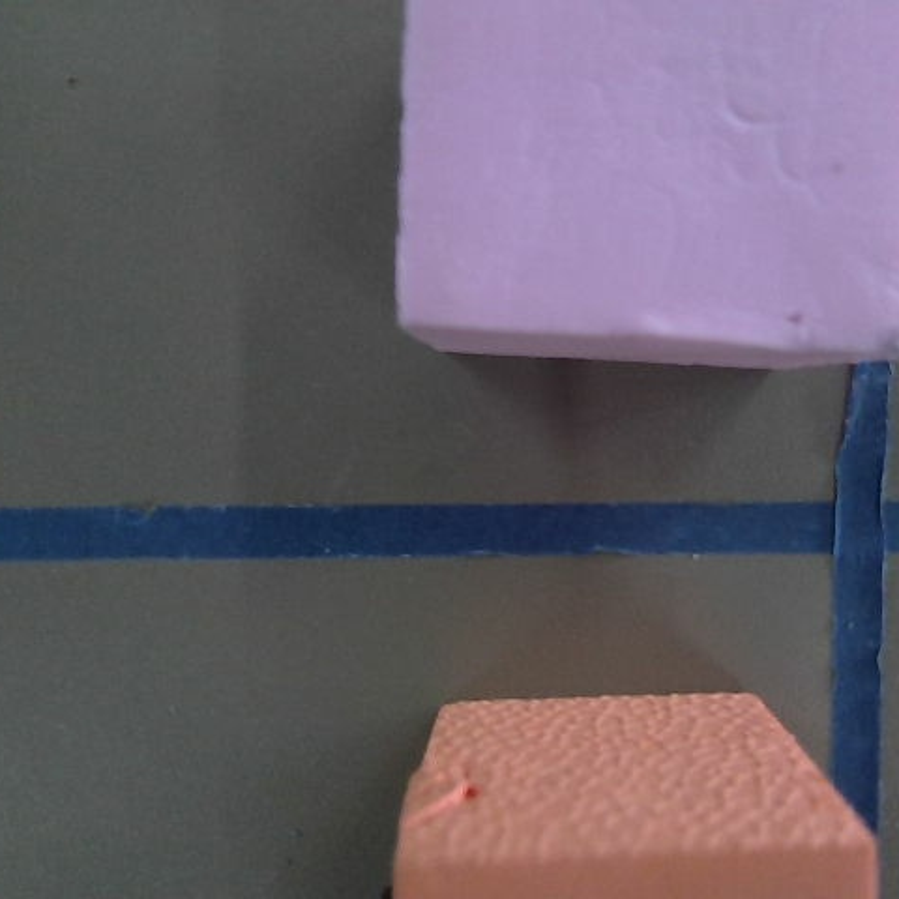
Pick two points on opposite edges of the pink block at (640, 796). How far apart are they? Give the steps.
Actual span ~ 5.8 cm
Endpoints: (407, 796), (840, 796)
Span in the image = 840 - 407 = 433 px
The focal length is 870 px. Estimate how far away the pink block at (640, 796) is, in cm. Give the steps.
Depth = focal length * actual span / span in the image = 870 * 5.8 / 433 = 11.7 cm
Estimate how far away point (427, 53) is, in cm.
9.7
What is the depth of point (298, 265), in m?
0.15
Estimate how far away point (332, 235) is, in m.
0.15
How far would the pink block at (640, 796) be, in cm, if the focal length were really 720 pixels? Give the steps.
Depth = focal length * actual span / span in the image = 720 * 5.8 / 433 = 9.6 cm
